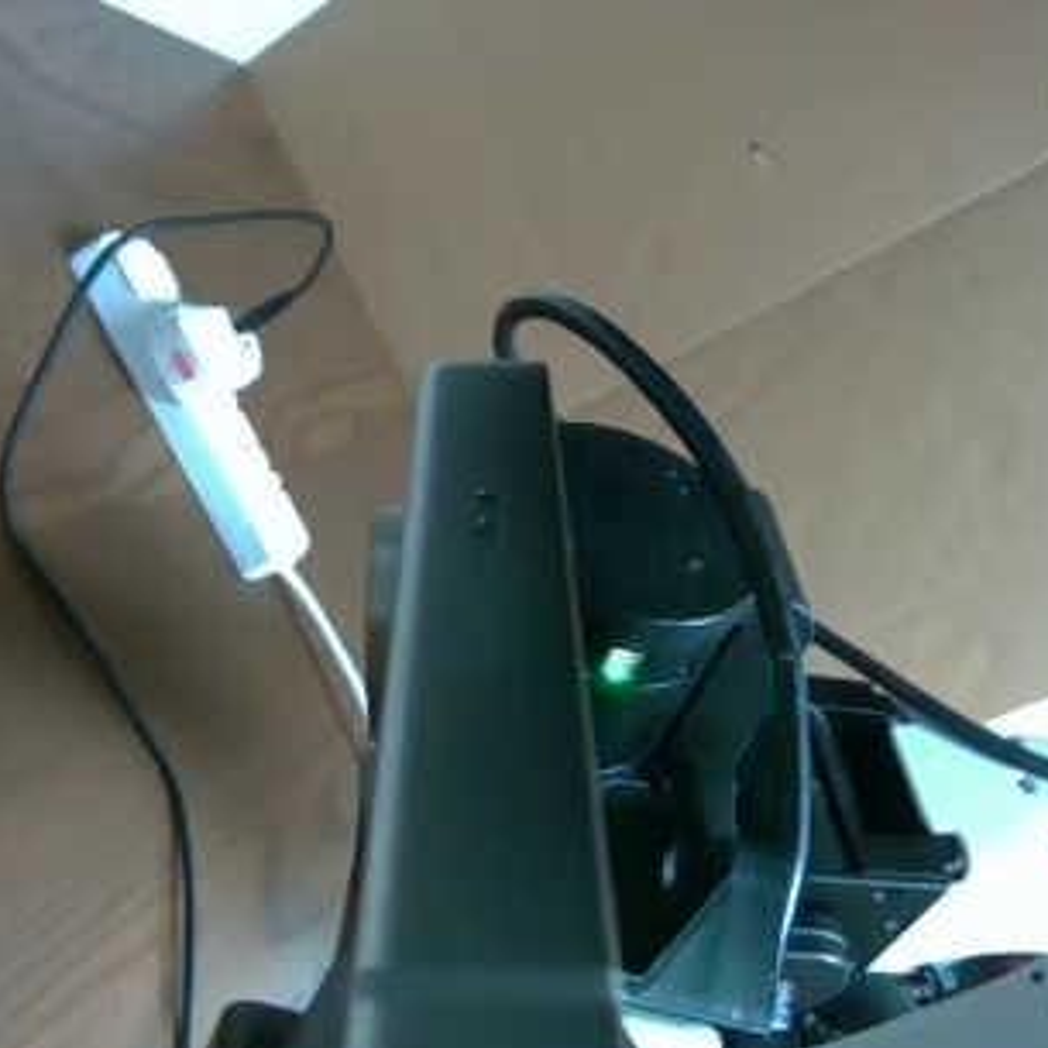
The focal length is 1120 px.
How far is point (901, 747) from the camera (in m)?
0.299
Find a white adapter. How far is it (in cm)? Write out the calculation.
Location: (190, 359)
Edge pixels: (128, 242), (302, 550)
Size in the image = sqrt((302 - 128)^2 + (550 - 242)^2) = 354 px
Actual size ≈ 19.5 cm
Distance = focal length * actual size / size in the image = 1120 * 19.5 / 354 = 61.7 cm
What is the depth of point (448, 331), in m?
1.006
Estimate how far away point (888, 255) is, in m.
0.894
